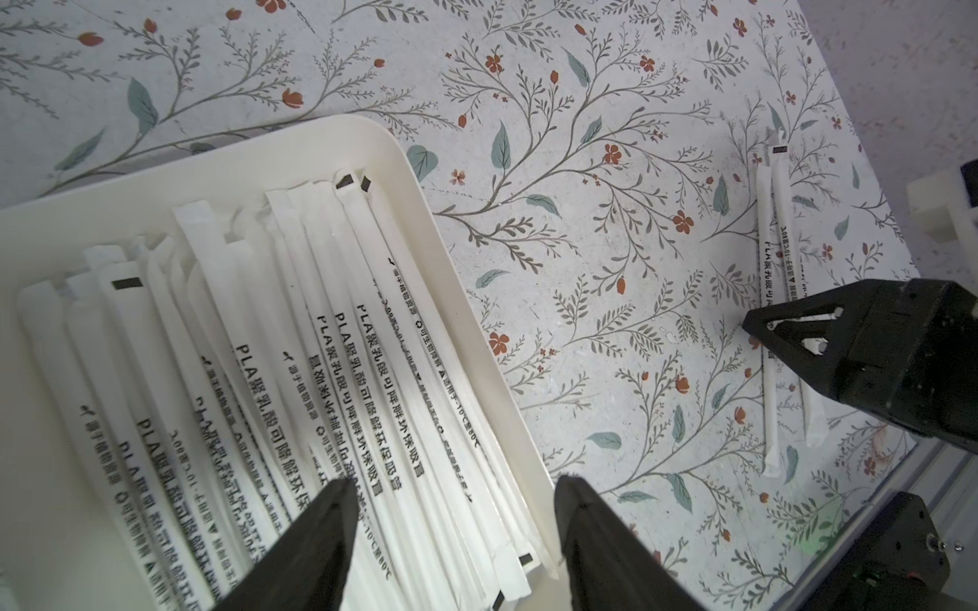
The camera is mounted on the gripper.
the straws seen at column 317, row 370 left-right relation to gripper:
left
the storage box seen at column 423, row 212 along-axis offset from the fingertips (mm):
111
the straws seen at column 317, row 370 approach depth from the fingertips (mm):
79
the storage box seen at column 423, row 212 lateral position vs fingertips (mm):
23 left
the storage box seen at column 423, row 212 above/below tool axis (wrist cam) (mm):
48 up
